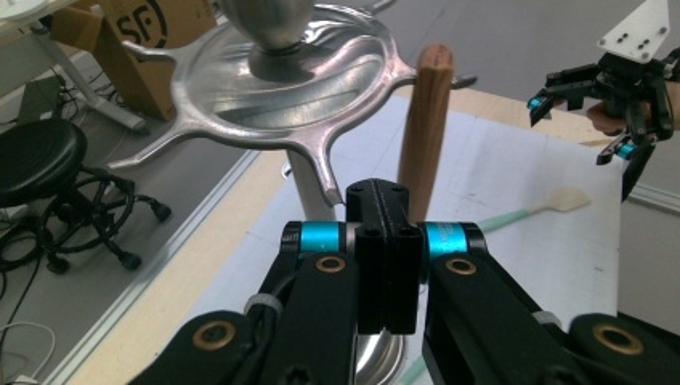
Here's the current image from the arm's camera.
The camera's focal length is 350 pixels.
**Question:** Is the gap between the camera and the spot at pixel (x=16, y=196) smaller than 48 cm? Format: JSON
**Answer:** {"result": false}

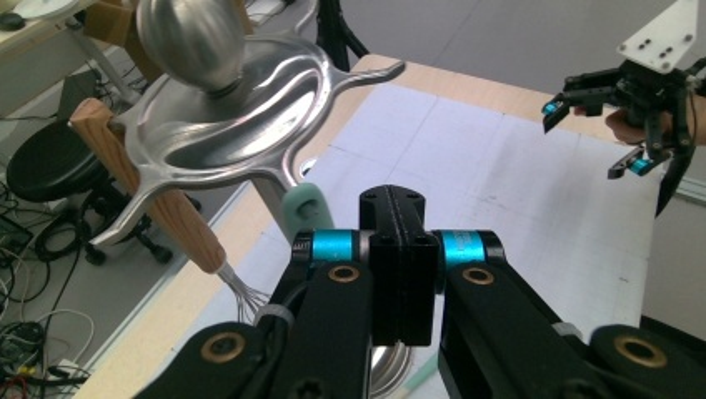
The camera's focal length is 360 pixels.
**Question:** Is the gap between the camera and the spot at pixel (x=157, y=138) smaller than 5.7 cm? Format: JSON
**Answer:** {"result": false}

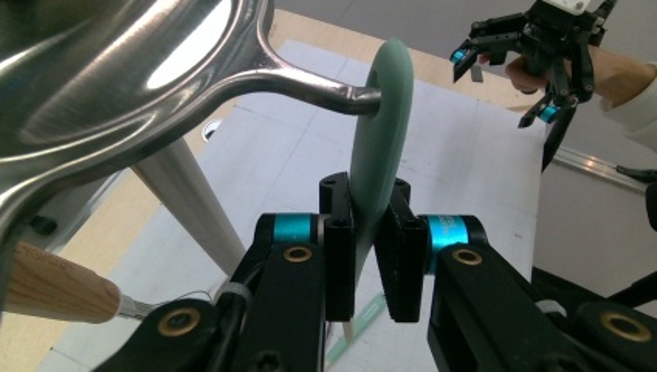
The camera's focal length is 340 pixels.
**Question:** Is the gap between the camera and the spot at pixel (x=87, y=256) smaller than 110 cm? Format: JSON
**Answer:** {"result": true}

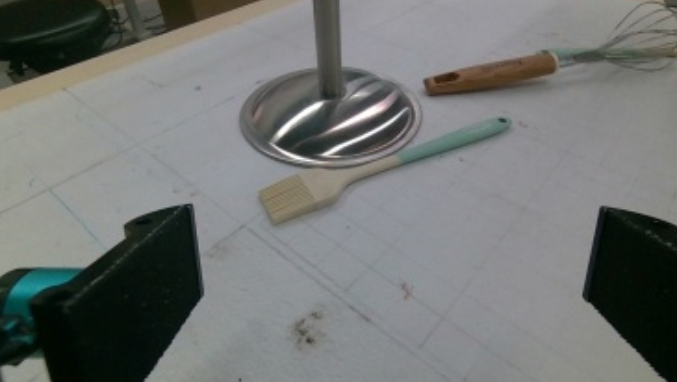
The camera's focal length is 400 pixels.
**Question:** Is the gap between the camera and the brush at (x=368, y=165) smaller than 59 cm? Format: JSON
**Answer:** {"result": true}

